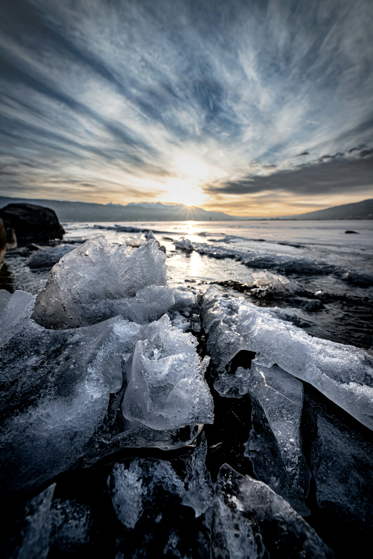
Give me the longest visible dimension of the jagged ice shard @ (108, 287). Answer: Approx. 0.326 m
I need to know which is nearer the camera, the jagged ice shard @ (108, 287) or the ice chunk @ (284, 430). Answer: The ice chunk
